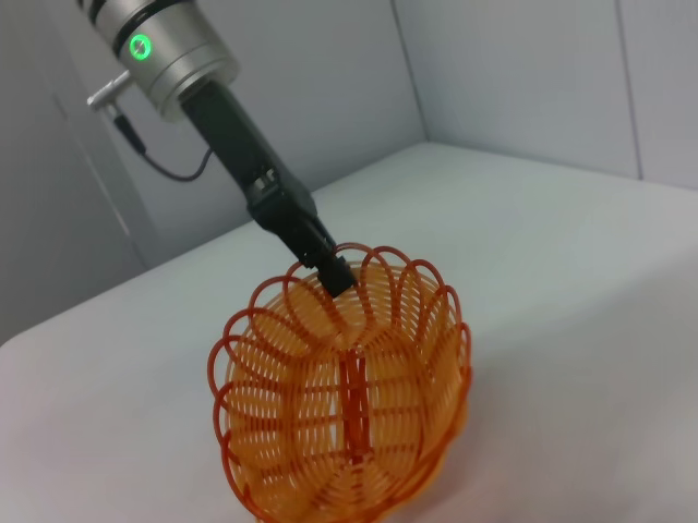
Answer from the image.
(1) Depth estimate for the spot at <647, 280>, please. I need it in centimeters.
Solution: It's 47.3 centimeters away.
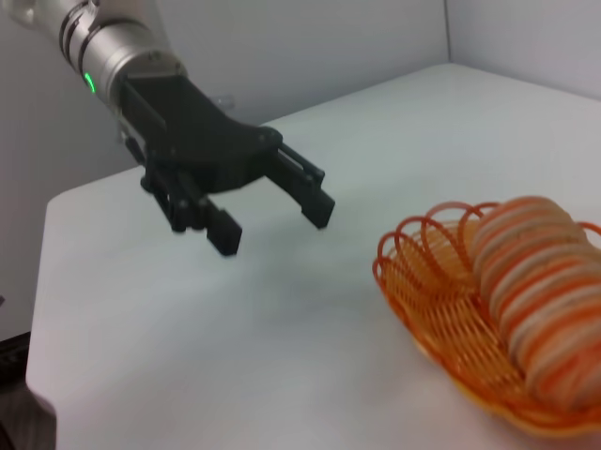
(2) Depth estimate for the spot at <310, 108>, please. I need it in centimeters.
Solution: It's 86.7 centimeters away.
